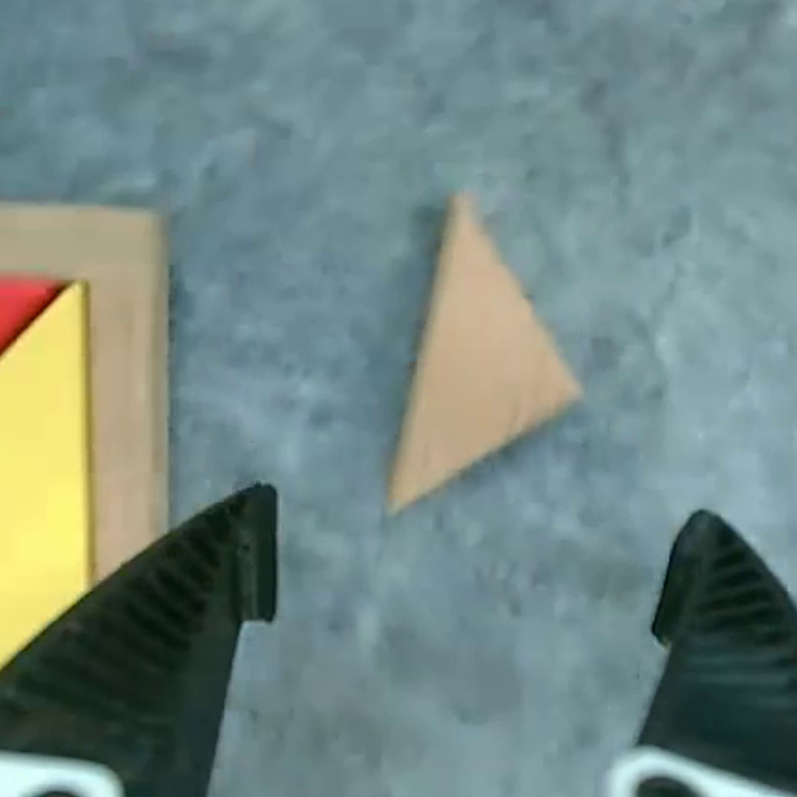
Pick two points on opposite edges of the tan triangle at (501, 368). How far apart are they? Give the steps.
Physical size: about 2.3 cm
Endpoints: (420, 351), (579, 386)
Size in the image = sqrt((579 - 420)^2 + (386 - 351)^2) = 163 px
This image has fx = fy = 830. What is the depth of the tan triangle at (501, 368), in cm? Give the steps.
Depth = focal length * physical size / size in the image = 830 * 2.3 / 163 = 11.7 cm
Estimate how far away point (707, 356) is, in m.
0.125
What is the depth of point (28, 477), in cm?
12.6
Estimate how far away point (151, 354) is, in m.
0.123
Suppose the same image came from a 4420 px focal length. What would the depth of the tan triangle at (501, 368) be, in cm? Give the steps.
Depth = focal length * physical size / size in the image = 4420 * 2.3 / 163 = 62.4 cm
